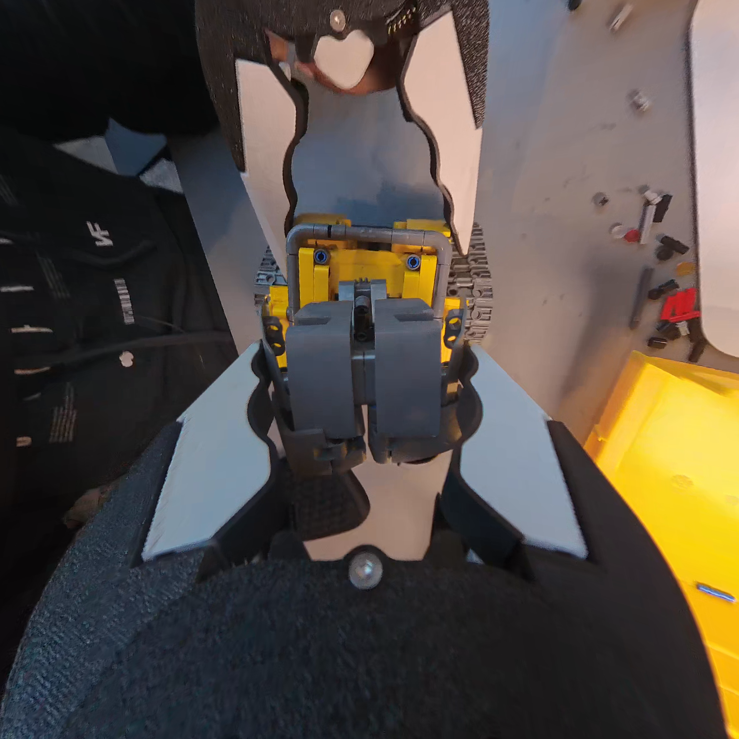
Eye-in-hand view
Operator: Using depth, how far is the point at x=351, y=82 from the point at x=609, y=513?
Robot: Roughly 20.1 centimetres.
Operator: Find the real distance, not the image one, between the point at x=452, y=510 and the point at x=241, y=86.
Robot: Close to 18.0 centimetres.
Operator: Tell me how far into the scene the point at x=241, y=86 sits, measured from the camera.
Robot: I'd say 13.1 centimetres.
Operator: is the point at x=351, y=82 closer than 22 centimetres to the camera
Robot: yes
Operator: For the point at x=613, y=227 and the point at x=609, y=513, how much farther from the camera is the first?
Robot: It's 15.4 centimetres farther away.
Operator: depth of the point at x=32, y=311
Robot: The point at x=32, y=311 sits about 28.0 centimetres away.
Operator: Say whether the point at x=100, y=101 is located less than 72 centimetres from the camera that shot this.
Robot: yes
